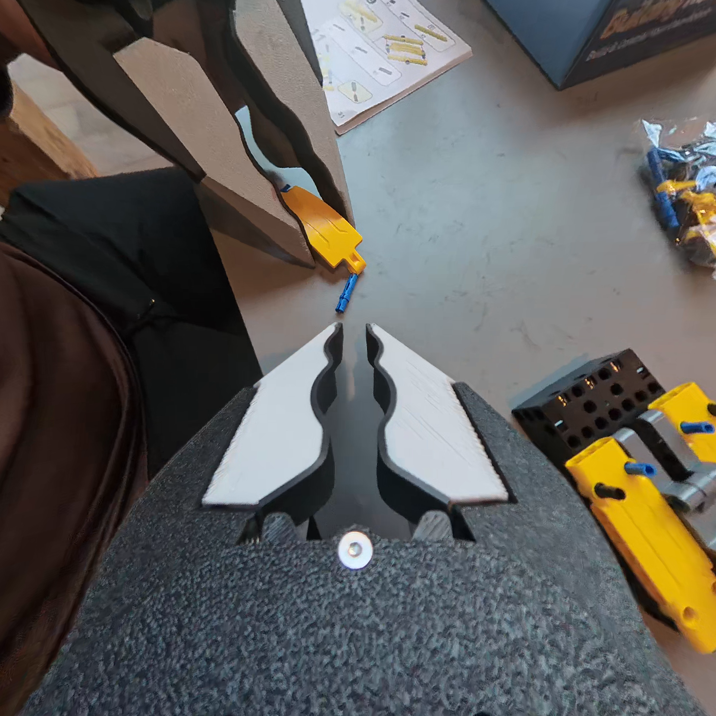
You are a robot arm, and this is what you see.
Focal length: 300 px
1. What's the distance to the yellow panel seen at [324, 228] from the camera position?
16.3 cm.
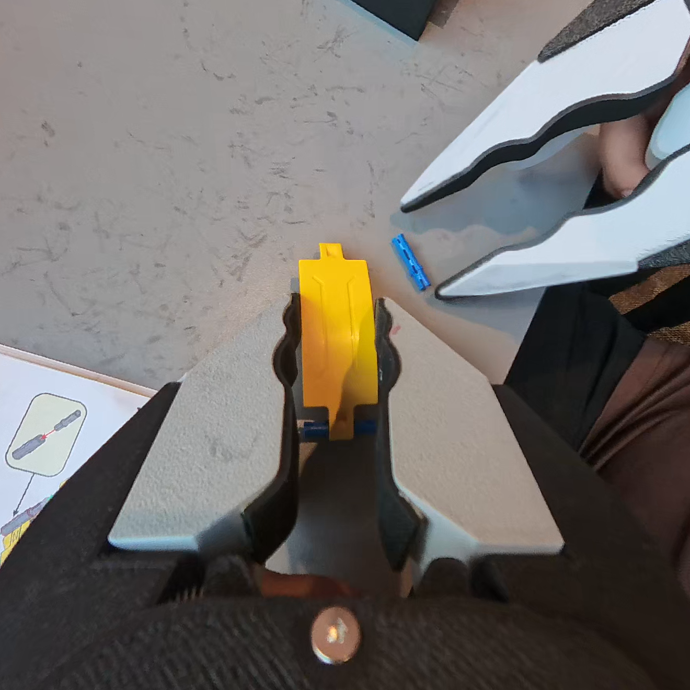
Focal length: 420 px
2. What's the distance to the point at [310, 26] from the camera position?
19.0 cm.
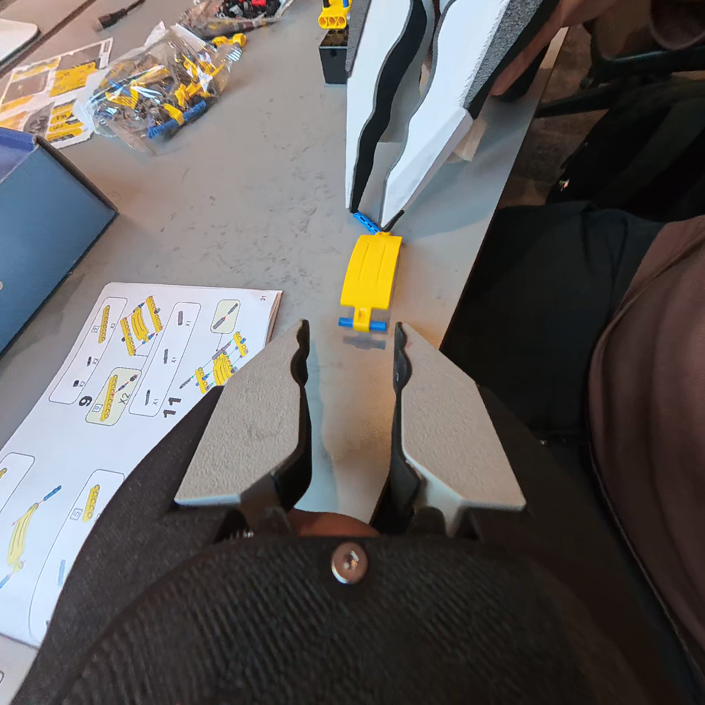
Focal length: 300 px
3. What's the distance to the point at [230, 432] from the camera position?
7.8 cm.
